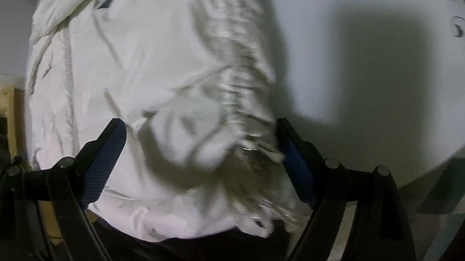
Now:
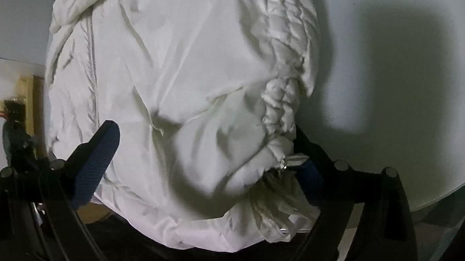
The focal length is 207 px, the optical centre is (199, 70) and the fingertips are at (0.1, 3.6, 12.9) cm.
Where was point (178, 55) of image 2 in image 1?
[142, 56]
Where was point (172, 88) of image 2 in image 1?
[140, 85]
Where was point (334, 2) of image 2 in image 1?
[284, 0]
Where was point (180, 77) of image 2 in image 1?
[146, 75]
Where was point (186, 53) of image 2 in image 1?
[149, 54]
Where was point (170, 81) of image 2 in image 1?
[137, 79]
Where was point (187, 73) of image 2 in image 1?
[152, 71]
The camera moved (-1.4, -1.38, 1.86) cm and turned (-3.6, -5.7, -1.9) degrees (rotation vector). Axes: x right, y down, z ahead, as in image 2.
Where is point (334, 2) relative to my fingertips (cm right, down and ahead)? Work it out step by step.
Match in image 1: (284, 0)
Lens distortion: too large to triangulate
Depth ≈ 11.9 cm
Right of the camera ≈ 9.6 cm
Down from the camera ≈ -4.8 cm
Offset = (right, down, depth) − fingertips = (9.6, -4.8, 11.9) − (0.1, 3.6, 12.9) = (9.5, -8.4, -1.0) cm
Between the fingers? no
